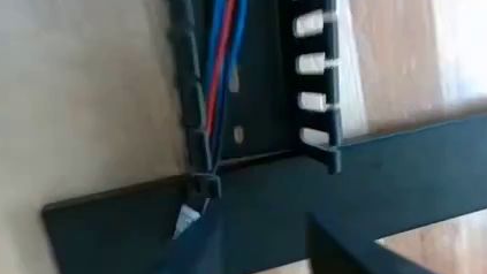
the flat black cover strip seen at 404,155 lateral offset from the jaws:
6.6 cm right
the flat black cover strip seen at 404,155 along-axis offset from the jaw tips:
6.1 cm
